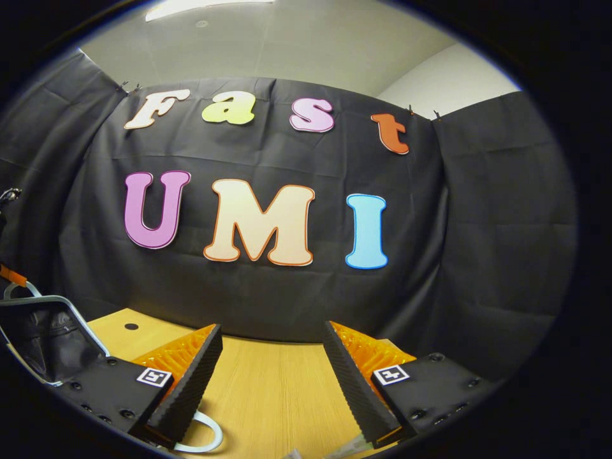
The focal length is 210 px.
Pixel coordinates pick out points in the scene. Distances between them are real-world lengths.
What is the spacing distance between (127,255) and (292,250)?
61.9cm

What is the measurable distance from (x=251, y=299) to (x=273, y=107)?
2.915ft

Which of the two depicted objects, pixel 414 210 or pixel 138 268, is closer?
pixel 138 268

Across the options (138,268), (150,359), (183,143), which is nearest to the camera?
(150,359)

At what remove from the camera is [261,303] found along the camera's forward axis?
0.631 meters

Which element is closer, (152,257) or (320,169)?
(152,257)

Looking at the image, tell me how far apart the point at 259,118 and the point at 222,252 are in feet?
2.055

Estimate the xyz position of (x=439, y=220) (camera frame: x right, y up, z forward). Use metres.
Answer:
(0.660, 0.055, 0.846)

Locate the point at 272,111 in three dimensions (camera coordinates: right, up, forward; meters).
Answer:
(-0.122, 0.581, 0.743)

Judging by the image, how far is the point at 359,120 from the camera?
819mm

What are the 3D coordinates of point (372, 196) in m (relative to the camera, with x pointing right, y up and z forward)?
(0.266, 0.149, 0.770)

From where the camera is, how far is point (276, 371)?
450mm

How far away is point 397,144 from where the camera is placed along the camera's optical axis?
844 mm

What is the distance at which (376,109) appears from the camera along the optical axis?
858 mm

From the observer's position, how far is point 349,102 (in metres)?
0.828

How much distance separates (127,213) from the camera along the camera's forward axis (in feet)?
1.764

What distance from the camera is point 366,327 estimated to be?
2.344ft

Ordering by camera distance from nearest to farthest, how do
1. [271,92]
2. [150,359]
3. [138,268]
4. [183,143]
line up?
[150,359] → [138,268] → [183,143] → [271,92]

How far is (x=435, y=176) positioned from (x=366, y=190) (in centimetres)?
46.1

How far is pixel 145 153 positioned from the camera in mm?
582

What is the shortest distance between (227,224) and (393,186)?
67.5 cm

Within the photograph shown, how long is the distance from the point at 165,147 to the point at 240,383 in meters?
0.951

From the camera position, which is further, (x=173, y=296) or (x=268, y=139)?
(x=268, y=139)
